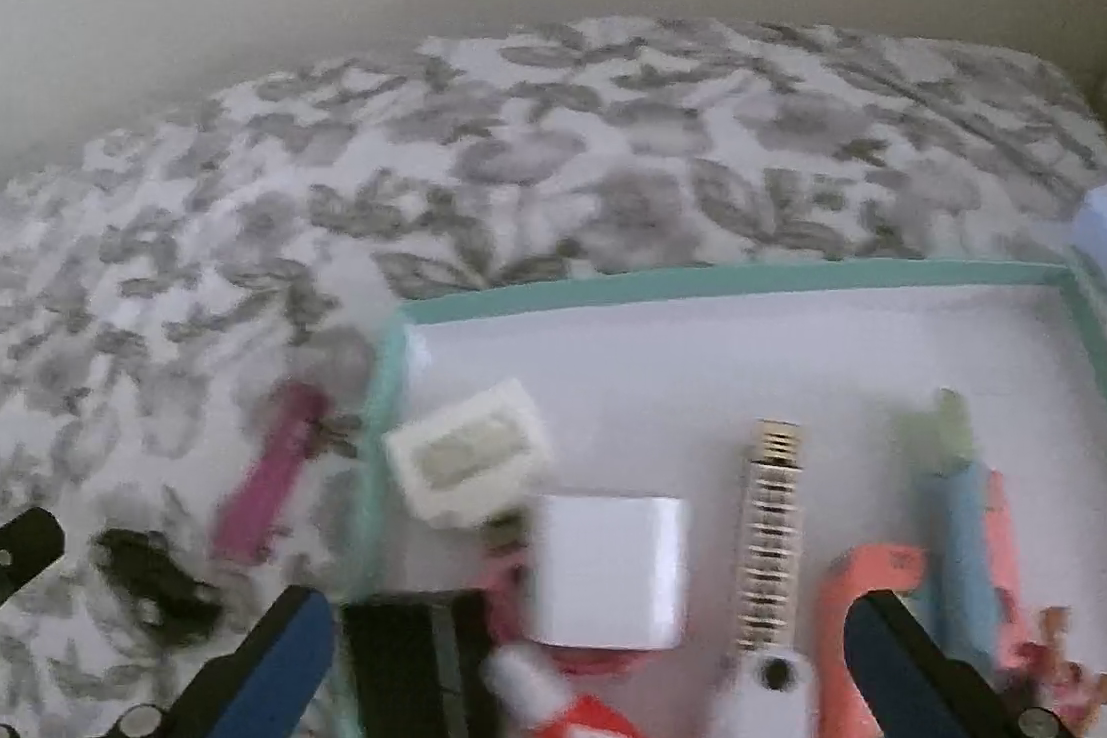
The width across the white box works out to forty-four millimetres.
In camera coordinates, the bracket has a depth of one hundred ninety-five millimetres.
